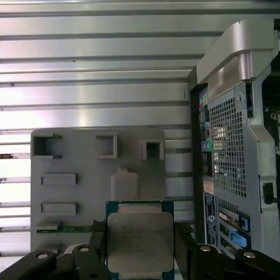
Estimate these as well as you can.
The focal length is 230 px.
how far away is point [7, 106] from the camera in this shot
37.2 cm
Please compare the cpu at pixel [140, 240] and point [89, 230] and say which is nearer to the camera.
the cpu at pixel [140, 240]
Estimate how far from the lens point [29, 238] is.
36.2 cm
